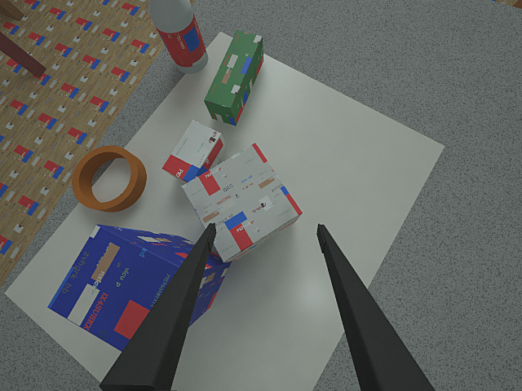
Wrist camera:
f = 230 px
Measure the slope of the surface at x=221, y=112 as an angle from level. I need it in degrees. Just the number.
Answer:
90
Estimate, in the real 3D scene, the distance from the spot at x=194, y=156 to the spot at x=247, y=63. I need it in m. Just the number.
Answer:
0.156
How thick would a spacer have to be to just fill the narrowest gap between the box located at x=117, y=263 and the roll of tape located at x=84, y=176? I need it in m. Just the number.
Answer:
0.086
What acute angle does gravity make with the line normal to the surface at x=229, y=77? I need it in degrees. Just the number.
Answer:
0
